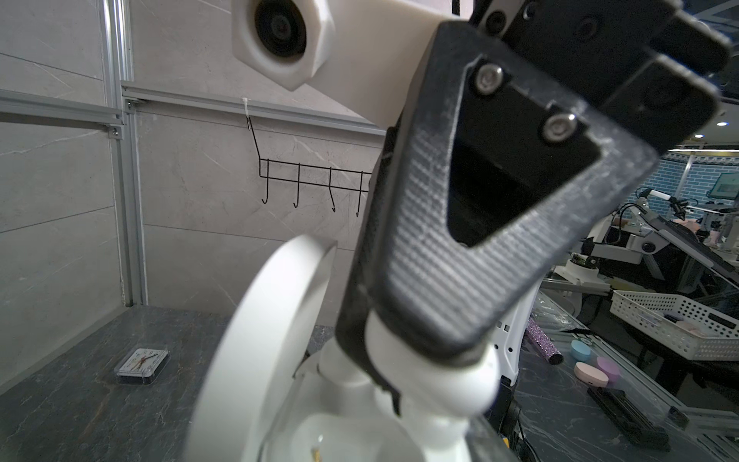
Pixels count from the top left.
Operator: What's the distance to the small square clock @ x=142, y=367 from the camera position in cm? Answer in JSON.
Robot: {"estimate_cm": 45.9}
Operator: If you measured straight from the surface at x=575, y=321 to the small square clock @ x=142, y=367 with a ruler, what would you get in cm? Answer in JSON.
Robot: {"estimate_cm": 116.3}
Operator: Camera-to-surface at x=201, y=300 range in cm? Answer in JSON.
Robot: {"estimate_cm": 70.2}
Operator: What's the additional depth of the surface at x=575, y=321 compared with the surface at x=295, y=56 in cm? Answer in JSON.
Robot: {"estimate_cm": 75.7}
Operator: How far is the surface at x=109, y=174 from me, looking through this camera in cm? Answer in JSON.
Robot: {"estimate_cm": 57.7}
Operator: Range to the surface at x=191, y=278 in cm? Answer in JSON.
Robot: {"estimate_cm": 68.7}
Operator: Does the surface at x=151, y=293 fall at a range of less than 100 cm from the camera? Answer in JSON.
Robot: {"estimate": true}
